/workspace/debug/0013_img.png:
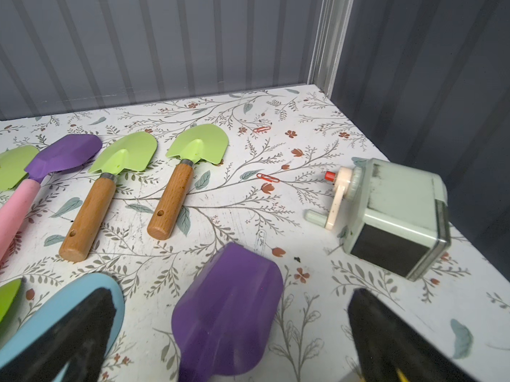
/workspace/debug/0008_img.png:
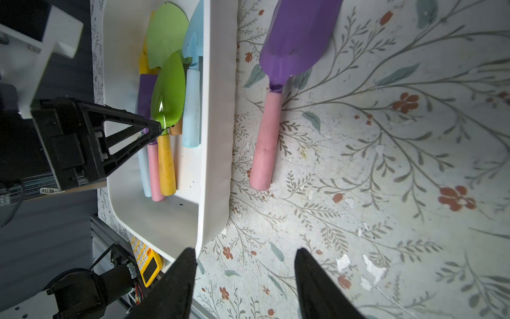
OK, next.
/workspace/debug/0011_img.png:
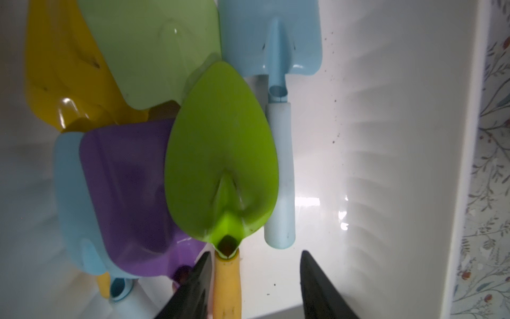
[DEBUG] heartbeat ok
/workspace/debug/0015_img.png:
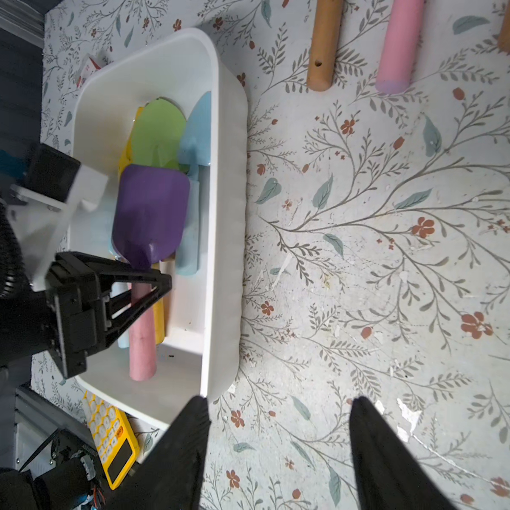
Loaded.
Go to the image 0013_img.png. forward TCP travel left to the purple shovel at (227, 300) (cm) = 5.1
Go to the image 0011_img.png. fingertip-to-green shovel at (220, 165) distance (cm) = 5.1
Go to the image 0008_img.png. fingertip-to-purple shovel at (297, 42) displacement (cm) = 4.6 right, 10.2 up and 13.0 forward
